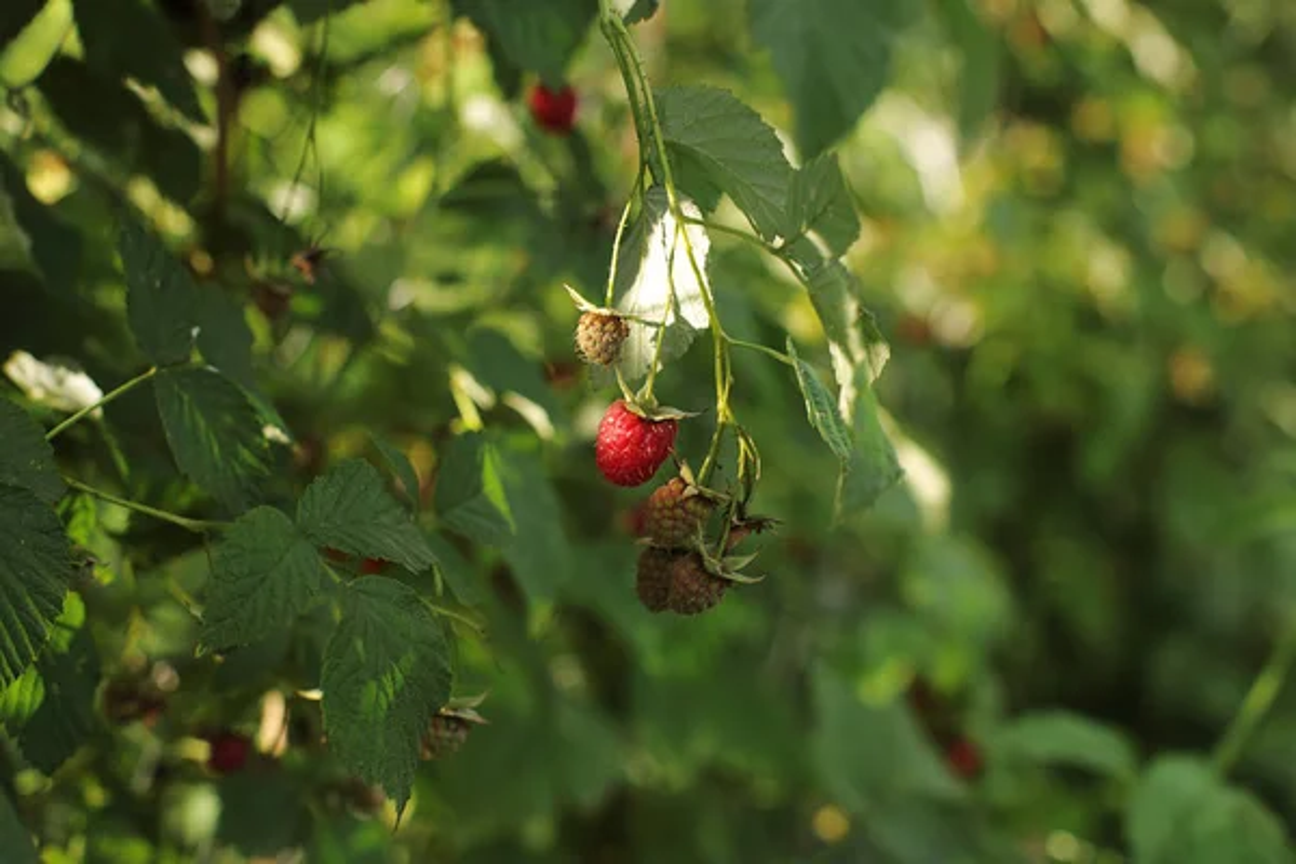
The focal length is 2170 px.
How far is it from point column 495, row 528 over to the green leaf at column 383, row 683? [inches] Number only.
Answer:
3.4
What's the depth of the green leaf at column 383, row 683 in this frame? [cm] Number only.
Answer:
47.5
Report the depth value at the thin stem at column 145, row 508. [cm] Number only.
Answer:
50.5
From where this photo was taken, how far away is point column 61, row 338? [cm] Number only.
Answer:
59.1
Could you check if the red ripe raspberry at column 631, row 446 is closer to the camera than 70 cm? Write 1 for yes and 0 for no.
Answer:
1
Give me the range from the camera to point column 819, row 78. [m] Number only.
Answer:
0.621
